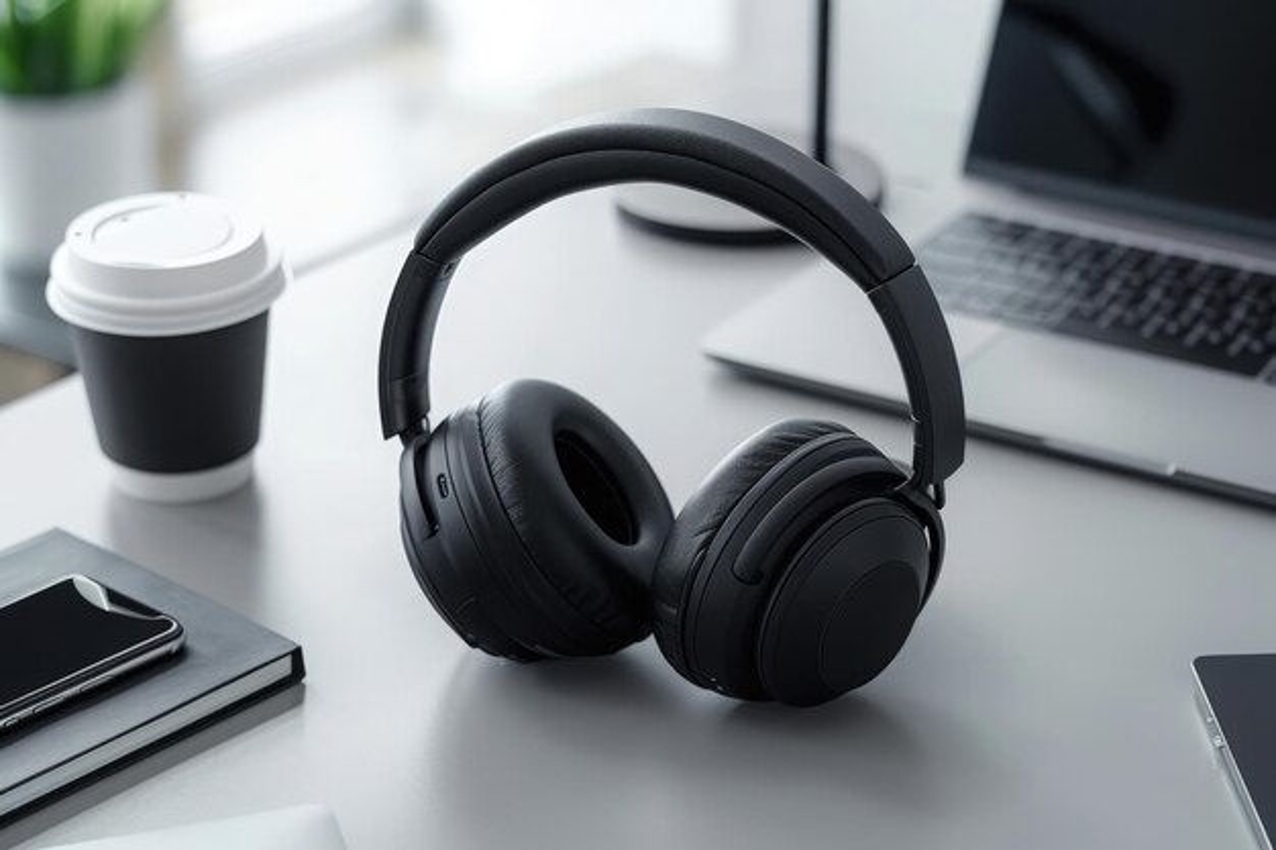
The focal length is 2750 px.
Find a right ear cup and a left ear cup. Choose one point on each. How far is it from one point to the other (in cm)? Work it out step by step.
Right ear cup: at (789, 569), depth ≈ 85.0 cm
Left ear cup: at (545, 520), depth ≈ 87.1 cm
Difference in the image plane ≈ 7.8 cm
Depth difference = 87.1 − 85.0 = 2.1 cm
Straight-line distance = √(difference in the image plane² + depth difference²) = √(7.8² + 2.1²) = 8.1 cm
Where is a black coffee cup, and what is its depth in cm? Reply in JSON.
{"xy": [170, 339], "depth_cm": 98.0}
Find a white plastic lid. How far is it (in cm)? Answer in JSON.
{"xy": [164, 268], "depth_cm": 97.1}
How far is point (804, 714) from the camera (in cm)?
89.6
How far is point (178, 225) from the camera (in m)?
1.005
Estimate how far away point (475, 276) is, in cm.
121.0
